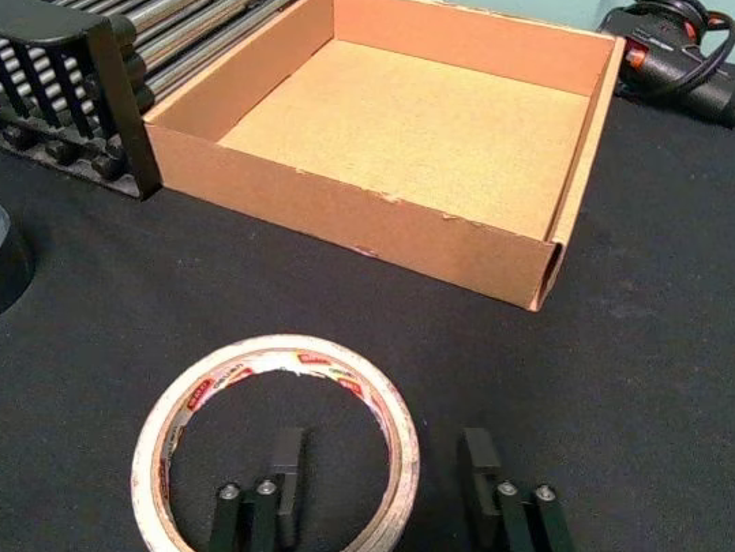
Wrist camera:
### What's the straight distance from the white tape at (277, 450) over to the surface at (367, 254)?
A: 0.11 metres B: 0.05 metres
A

### Is the surface at (291, 156) located more distant from the camera compared to the white tape at (277, 450)?
A: Yes B: No
A

### Which is at less depth: the surface at (52, 38) or the surface at (45, 113)?
A: the surface at (45, 113) B: the surface at (52, 38)
B

### Work out how far the surface at (491, 335) is from the surface at (52, 38).
A: 0.21 metres B: 0.38 metres
A

### Does the surface at (367, 254) lie farther from the camera than the surface at (276, 346)?
A: Yes B: No
A

### Q: distance between the surface at (276, 346) and the surface at (120, 310)?
A: 0.04 metres B: 0.08 metres
B

